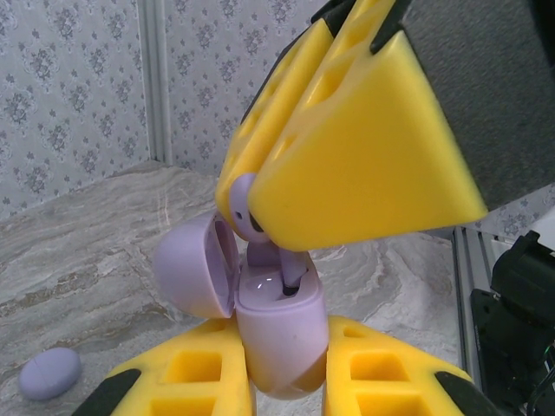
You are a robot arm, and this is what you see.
**Question:** What depth does the camera see the open lavender charging case at 277,325 at? Answer in a sentence.
**Answer:** Along the camera's viewing axis, the open lavender charging case at 277,325 is 6.7 cm out.

**Question:** Estimate how far from the lens the spot at pixel 48,259 is. Answer in a sentence.
**Answer:** In this image, the depth of the spot at pixel 48,259 is roughly 48.0 cm.

**Question:** Would you say the spot at pixel 220,180 sits under 10 cm away from the camera? Answer yes or no.
**Answer:** yes

**Question:** How far is the spot at pixel 346,226 from where the picture was taken? Answer in a sentence.
**Answer:** The image puts the spot at pixel 346,226 at a depth of 6.2 cm.

**Question:** Any idea how far the open lavender charging case at 277,325 is from the spot at pixel 346,226? Answer in a sentence.
**Answer:** The actual distance between the open lavender charging case at 277,325 and the spot at pixel 346,226 is close to 2.4 cm.

**Question:** Give the depth of the spot at pixel 207,66 relative to the camera. Answer in a sentence.
**Answer:** Looking through the camera, the spot at pixel 207,66 is about 76.3 cm away.

**Question:** How far off is the spot at pixel 109,112 from whoever took this picture? Answer in a sentence.
**Answer:** From where the picture was taken, the spot at pixel 109,112 is about 73.3 cm away.

**Question:** Tell me the distance from the viewpoint to the spot at pixel 238,104. Answer in a sentence.
**Answer:** As far as I can tell, the spot at pixel 238,104 is 77.2 cm from the camera.

